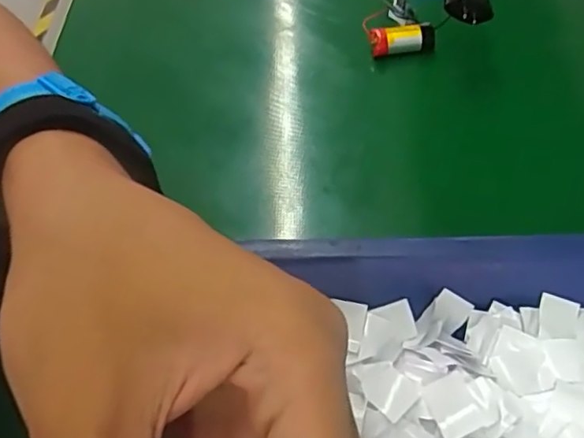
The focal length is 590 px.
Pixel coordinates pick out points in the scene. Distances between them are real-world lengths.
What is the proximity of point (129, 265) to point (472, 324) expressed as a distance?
0.471 ft

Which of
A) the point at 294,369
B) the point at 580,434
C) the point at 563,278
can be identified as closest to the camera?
the point at 294,369

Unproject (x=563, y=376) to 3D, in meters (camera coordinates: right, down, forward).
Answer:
(0.100, 0.057, 0.214)

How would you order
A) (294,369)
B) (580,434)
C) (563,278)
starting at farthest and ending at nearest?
1. (563,278)
2. (580,434)
3. (294,369)

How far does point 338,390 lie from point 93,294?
0.06 metres

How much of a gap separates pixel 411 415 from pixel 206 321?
107 millimetres

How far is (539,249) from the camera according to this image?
22.8cm

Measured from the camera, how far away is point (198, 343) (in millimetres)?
136

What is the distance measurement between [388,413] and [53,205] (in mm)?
129

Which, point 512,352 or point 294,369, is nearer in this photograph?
point 294,369

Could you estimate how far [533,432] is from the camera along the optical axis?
0.20 metres

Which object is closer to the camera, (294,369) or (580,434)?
(294,369)

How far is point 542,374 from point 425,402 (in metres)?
0.04

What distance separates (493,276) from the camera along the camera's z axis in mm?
230

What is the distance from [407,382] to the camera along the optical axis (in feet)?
0.69

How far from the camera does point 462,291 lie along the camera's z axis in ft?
0.76

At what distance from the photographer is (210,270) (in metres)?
0.14

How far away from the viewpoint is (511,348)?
22.2 centimetres

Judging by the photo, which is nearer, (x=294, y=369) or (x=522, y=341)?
(x=294, y=369)

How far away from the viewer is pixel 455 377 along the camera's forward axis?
213mm

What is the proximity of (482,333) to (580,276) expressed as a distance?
0.151ft

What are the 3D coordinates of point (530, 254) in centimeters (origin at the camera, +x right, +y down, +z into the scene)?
(9.5, 1.4, 22.8)

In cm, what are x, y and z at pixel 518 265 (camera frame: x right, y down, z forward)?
(9.0, 1.8, 22.9)
